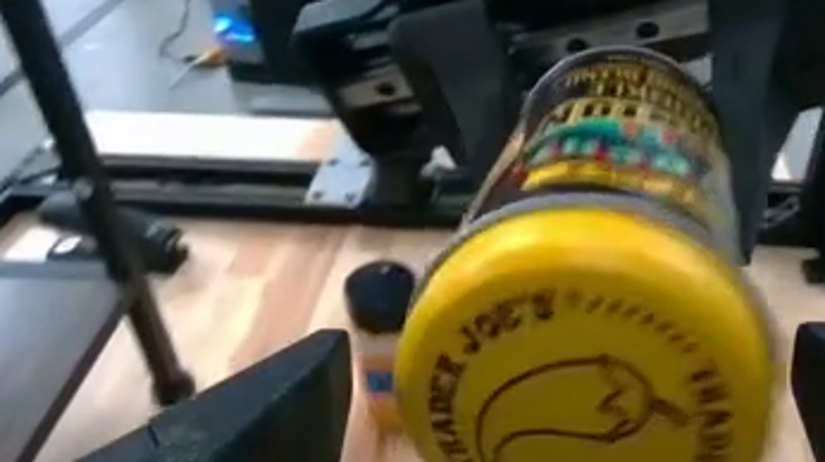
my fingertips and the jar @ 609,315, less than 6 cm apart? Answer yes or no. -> yes
